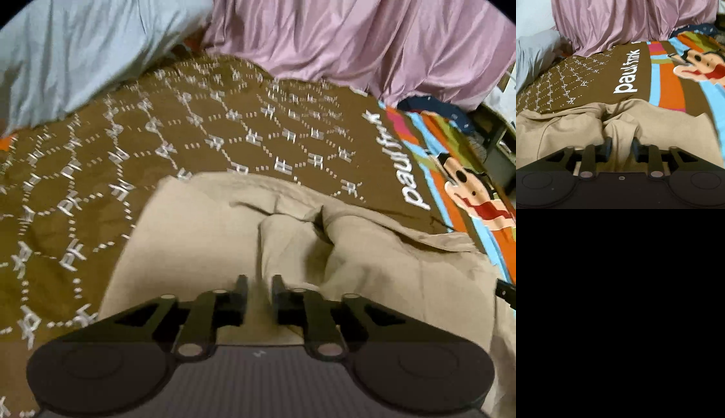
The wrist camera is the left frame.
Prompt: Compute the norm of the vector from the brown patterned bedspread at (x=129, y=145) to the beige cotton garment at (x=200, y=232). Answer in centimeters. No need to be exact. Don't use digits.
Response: nineteen centimetres

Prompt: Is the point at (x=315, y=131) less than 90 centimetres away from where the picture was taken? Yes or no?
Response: yes

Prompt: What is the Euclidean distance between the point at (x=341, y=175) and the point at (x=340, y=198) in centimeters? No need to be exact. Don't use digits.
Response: six centimetres

